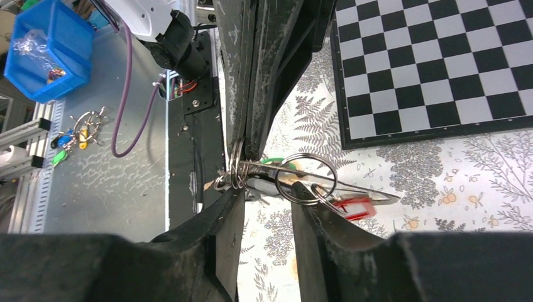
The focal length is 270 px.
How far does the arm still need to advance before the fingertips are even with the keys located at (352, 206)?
11.1 centimeters
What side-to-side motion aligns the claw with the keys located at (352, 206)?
right 12.0 centimeters
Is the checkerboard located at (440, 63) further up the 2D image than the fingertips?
yes
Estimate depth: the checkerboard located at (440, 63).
39.6 centimeters
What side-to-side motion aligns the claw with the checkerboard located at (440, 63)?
right 25.2 centimeters
